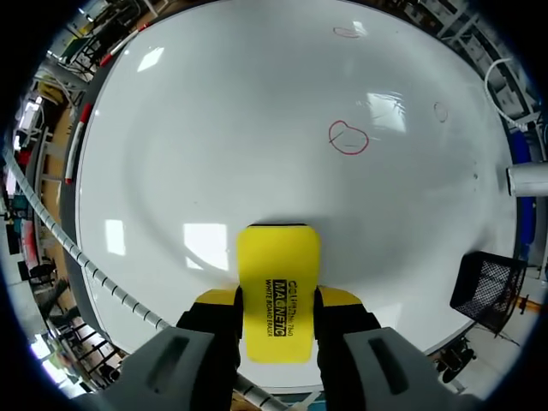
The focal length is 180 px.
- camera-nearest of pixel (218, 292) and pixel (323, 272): Pixel (218, 292)
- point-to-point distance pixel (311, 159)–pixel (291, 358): 6 inches
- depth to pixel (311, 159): 5 inches
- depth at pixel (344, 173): 5 inches
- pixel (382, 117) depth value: 5 inches
